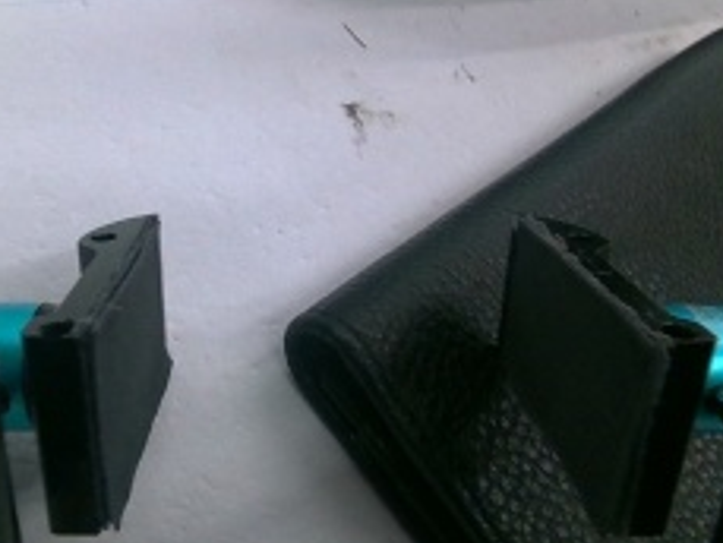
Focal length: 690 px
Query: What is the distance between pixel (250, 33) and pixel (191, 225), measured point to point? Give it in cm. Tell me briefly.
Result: The distance separating pixel (250, 33) and pixel (191, 225) is roughly 5.3 cm.
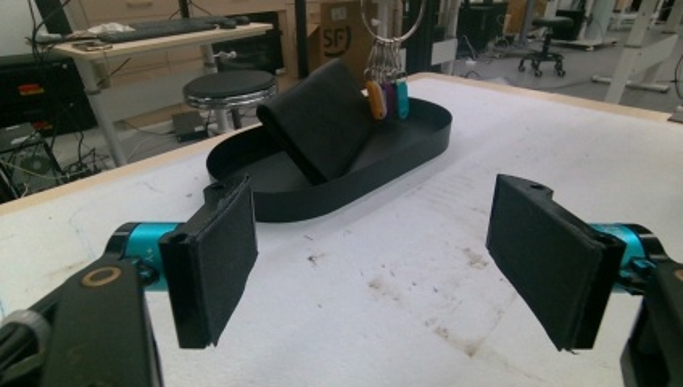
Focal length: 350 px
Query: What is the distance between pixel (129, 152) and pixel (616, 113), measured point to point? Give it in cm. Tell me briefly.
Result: The distance separating pixel (129, 152) and pixel (616, 113) is roughly 215.0 cm.
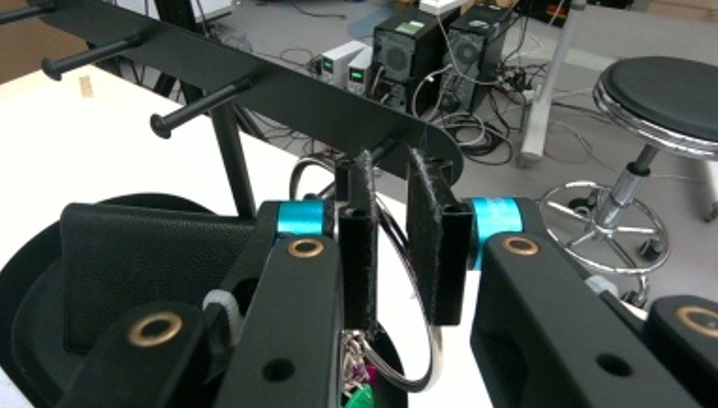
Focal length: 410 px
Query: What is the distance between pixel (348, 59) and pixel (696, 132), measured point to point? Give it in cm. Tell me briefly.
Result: The distance separating pixel (348, 59) and pixel (696, 132) is roughly 123.4 cm.
